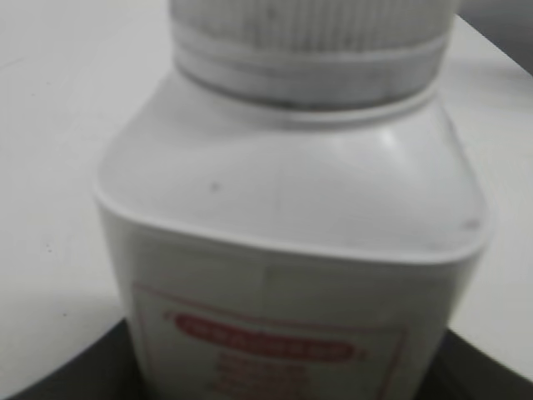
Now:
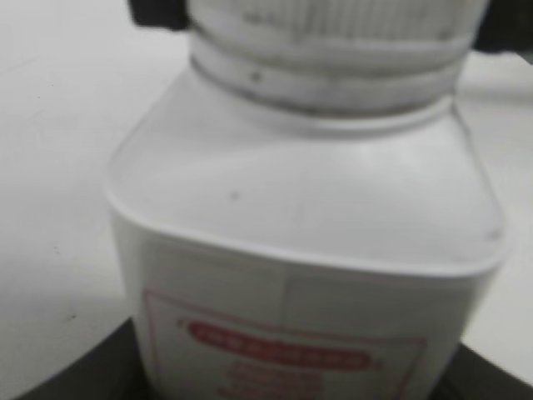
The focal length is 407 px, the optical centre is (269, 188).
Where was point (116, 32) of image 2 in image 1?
[111, 31]
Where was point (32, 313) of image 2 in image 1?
[24, 311]
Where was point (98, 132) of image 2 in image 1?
[92, 131]
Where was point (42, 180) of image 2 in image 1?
[36, 178]
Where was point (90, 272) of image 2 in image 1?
[83, 271]
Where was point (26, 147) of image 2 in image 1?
[19, 145]
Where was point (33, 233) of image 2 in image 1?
[26, 232]
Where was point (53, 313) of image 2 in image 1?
[45, 311]
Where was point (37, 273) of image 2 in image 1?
[30, 272]
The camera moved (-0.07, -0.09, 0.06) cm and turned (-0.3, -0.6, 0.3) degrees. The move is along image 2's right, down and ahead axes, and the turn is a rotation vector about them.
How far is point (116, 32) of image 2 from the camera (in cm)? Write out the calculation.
In image 1: (111, 31)
Lens distortion: small
Without the rotation = (111, 31) rotated by (0.3, 0.6, -0.3) degrees = (115, 30)
Disparity in y = 30 - 32 = -2 px, too small to triangulate
Estimated depth ≈ 28.8 cm
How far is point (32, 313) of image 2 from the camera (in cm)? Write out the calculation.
In image 1: (24, 311)
Lens distortion: small
Without the rotation = (24, 311) rotated by (0.3, 0.6, -0.3) degrees = (31, 309)
Disparity in y = 309 - 313 = -4 px, too small to triangulate
Estimated depth ≈ 12.9 cm
